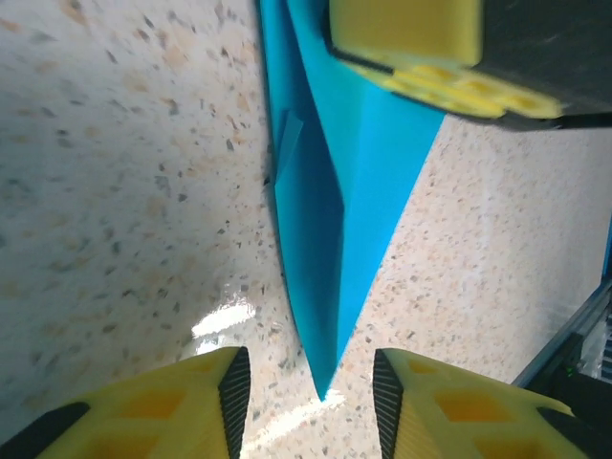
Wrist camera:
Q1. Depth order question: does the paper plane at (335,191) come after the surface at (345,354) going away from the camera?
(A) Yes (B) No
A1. (B)

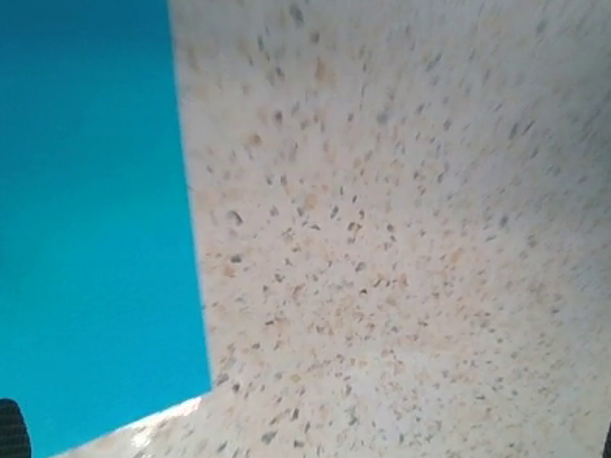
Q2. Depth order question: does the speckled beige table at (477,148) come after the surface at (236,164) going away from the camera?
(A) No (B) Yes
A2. (B)

